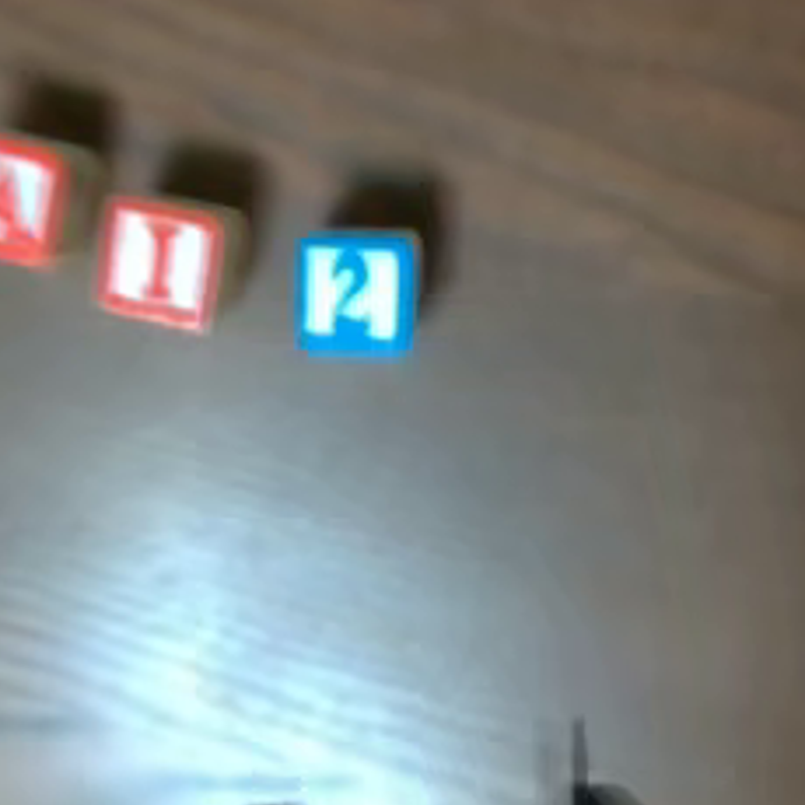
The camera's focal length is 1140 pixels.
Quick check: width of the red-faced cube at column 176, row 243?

3.1 centimeters

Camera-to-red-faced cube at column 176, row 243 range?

29.6 centimeters

